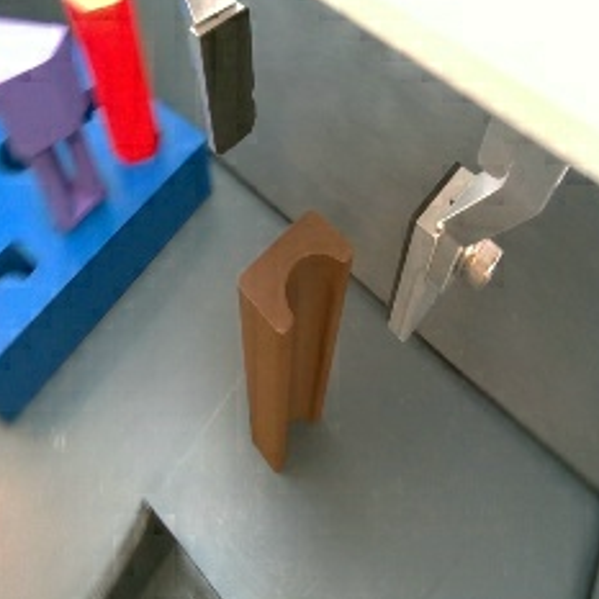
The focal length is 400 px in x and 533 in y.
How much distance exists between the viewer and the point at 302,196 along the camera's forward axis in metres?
0.369

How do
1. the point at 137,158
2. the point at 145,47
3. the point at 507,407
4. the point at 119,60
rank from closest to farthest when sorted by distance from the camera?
the point at 119,60
the point at 507,407
the point at 137,158
the point at 145,47

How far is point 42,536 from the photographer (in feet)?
0.856

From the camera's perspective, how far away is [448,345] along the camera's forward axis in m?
0.322

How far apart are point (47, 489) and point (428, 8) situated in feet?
1.024

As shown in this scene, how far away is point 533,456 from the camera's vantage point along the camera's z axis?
0.302m

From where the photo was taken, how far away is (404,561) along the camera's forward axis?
0.879ft

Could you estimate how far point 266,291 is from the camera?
169mm

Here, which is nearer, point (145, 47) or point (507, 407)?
point (507, 407)

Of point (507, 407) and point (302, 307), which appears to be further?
point (507, 407)

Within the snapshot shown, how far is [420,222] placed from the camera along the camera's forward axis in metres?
0.119

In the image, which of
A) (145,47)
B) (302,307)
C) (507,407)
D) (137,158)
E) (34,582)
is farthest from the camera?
(145,47)

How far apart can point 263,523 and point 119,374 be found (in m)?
0.141

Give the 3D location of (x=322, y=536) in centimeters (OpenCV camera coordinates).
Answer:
(1.5, 11.9, 27.2)

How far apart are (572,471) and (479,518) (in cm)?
7.7

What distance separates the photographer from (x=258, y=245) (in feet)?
1.220

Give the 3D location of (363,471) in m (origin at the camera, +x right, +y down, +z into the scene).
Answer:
(0.046, 0.093, 0.291)

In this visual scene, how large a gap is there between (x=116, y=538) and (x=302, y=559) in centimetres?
12.3

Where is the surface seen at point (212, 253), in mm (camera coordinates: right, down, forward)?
(-80, -32, 365)

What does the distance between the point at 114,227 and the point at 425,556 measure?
28.7cm

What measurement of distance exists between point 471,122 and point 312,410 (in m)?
0.201

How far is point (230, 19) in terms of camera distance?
0.123 metres

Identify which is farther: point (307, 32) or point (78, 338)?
point (307, 32)
